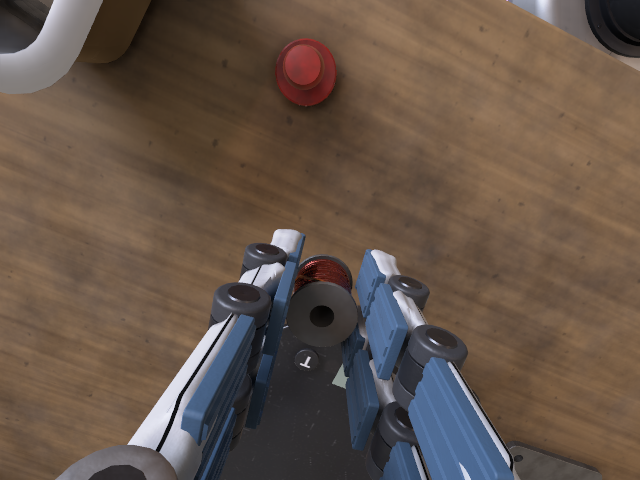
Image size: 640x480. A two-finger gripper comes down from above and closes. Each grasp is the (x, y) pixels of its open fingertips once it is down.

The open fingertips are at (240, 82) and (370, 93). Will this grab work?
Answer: Yes

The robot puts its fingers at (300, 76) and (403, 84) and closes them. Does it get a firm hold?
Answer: No

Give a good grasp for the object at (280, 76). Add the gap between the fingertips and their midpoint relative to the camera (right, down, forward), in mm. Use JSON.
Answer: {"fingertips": [[263, 95], [350, 52]], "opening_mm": 58, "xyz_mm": [-8, -99, 217]}

